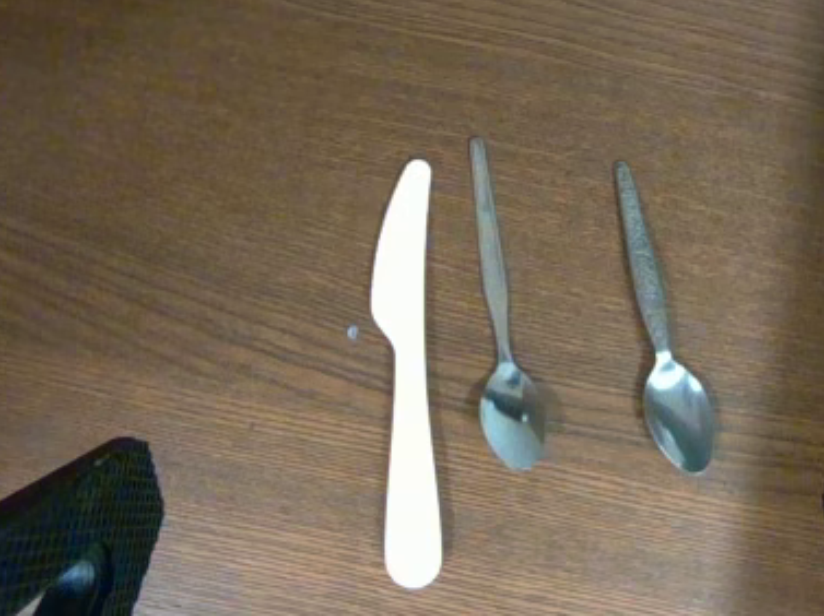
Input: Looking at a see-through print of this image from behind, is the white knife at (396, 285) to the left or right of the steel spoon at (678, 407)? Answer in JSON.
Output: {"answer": "right"}
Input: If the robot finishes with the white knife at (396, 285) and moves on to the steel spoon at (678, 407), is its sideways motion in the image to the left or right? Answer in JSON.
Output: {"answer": "right"}
